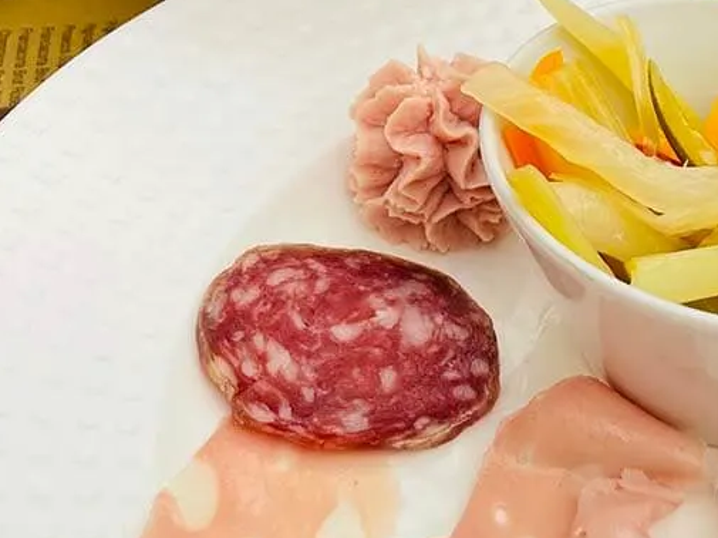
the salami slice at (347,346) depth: 45.1 cm.
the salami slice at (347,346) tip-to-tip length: 6.5 cm.
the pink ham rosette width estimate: 3.0 cm.
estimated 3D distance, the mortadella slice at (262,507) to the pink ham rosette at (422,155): 9.0 cm.
